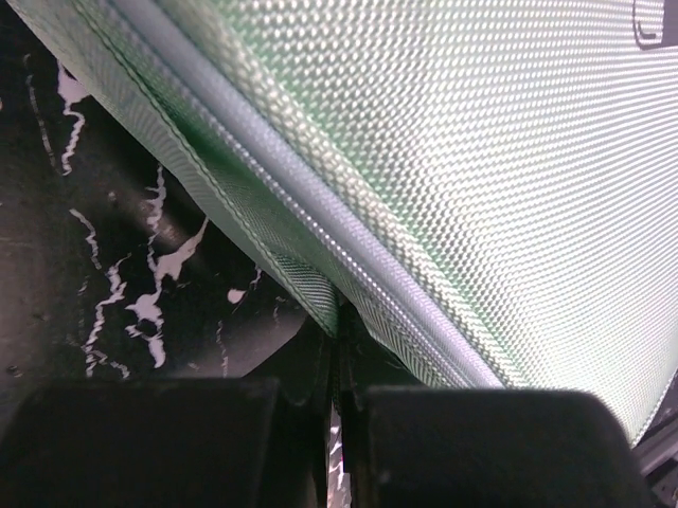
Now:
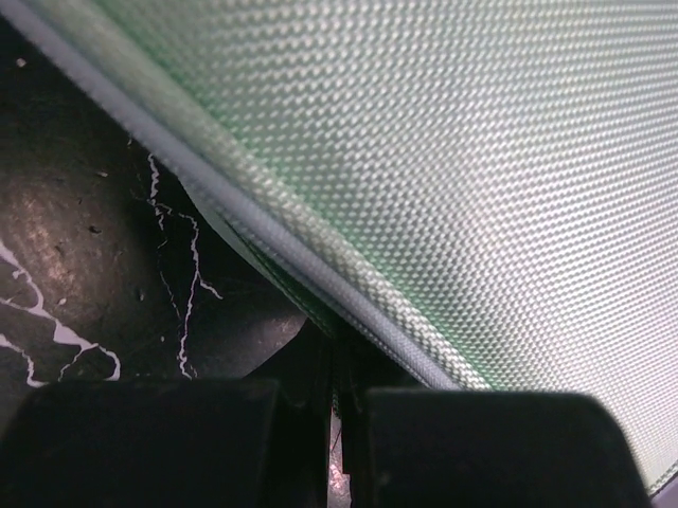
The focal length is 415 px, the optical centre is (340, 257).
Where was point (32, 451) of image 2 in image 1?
on the gripper
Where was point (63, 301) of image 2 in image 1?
out of view
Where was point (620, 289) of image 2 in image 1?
out of view
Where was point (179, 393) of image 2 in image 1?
on the gripper
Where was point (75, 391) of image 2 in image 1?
on the gripper
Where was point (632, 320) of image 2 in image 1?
out of view
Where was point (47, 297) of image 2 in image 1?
out of view
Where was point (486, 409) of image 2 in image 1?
on the gripper
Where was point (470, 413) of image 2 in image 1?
on the gripper
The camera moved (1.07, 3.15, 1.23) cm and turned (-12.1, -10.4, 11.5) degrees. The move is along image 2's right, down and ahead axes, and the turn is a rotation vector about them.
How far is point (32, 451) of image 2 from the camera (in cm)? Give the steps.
Same point in image 1: it moves with the camera, so can't triangulate
Estimated depth ≈ 3.1 cm
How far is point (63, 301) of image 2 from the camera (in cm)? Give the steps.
Same point in image 1: out of view, so can't triangulate
Estimated depth ≈ 13.1 cm
